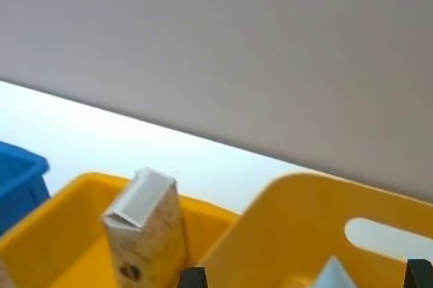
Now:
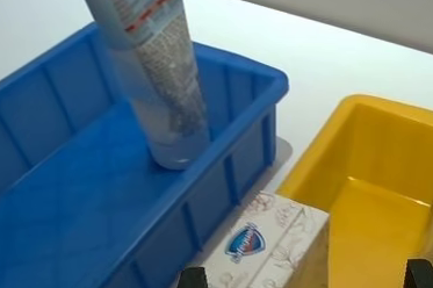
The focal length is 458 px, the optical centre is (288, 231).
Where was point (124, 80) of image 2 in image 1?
out of view
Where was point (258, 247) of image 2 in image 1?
out of view
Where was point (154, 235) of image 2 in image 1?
out of view
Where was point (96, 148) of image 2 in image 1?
out of view
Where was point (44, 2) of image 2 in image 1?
out of view
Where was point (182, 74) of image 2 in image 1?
out of view
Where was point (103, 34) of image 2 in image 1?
out of view
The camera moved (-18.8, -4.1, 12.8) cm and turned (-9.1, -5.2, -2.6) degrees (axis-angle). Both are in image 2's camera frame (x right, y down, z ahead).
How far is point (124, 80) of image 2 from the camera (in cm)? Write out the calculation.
In image 1: out of view, so can't triangulate
Depth by eye ≈ 28.6 cm
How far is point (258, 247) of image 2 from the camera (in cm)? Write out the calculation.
In image 1: out of view, so can't triangulate
Depth by eye ≈ 17.8 cm
